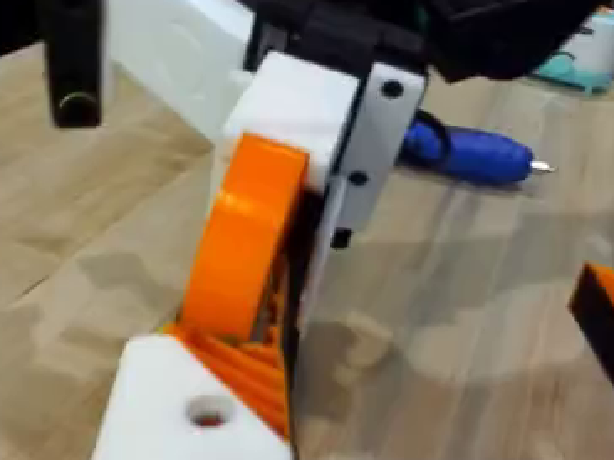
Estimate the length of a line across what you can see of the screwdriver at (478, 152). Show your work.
Actual size ≈ 4.5 cm
Edge pixels: (473, 181), (483, 132)
Size in the image = √((483 - 473)² + (181 - 132)²) = 50 px
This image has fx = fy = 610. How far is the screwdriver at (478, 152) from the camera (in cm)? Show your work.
Depth = focal length · actual size / size in the image = 610 · 4.5 / 50 = 54.9 cm
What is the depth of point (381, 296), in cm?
43.7
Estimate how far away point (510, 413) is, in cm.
36.3
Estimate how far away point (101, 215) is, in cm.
48.1
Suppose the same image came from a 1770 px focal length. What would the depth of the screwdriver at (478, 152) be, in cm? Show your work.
Depth = focal length · actual size / size in the image = 1770 · 4.5 / 50 = 159.3 cm
